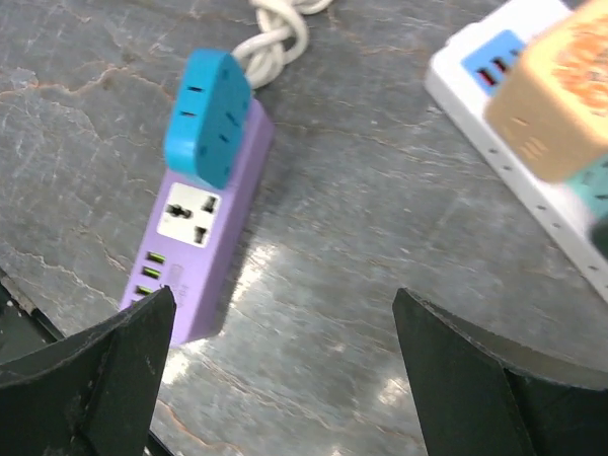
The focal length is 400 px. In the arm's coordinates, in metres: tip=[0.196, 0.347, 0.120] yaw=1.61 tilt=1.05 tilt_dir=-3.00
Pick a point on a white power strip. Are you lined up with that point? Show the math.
White power strip: at (561, 213)
Going straight down, the gripper lands at: (315, 305)
Offset right in the picture ≈ 0.136 m
Offset up in the picture ≈ 0.045 m
Picture right, in the arm's axes = (cos(yaw), sin(yaw)) = (cos(1.61), sin(1.61)) = (-0.039, 0.999)
Picture up, in the arm's axes = (-sin(yaw), cos(yaw)) = (-0.999, -0.039)
Move = offset right * picture right + offset up * picture up = 0.136 * (-0.039, 0.999) + 0.045 * (-0.999, -0.039) = (-0.050, 0.134) m
New position = tip + move = (0.196, 0.347) + (-0.050, 0.134) = (0.146, 0.481) m
Distance to move = sqrt((-0.050)^2 + 0.134^2) = 0.143 m
Lined up (within 0.02 m)? 0.143 >= 0.02, so no
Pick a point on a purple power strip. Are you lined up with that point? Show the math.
Purple power strip: at (195, 271)
Going straight down, the gripper lands at: (315, 305)
Offset right in the picture ≈ -0.068 m
Offset up in the picture ≈ 0.020 m
Picture right, in the arm's axes = (cos(yaw), sin(yaw)) = (cos(1.61), sin(1.61)) = (-0.039, 0.999)
Picture up, in the arm's axes = (-sin(yaw), cos(yaw)) = (-0.999, -0.039)
Move = offset right * picture right + offset up * picture up = -0.068 * (-0.039, 0.999) + 0.020 * (-0.999, -0.039) = (-0.017, -0.069) m
New position = tip + move = (0.196, 0.347) + (-0.017, -0.069) = (0.179, 0.278) m
Distance to move = sqrt((-0.017)^2 + (-0.069)^2) = 0.071 m
Lined up (within 0.02 m)? 0.071 >= 0.02, so no
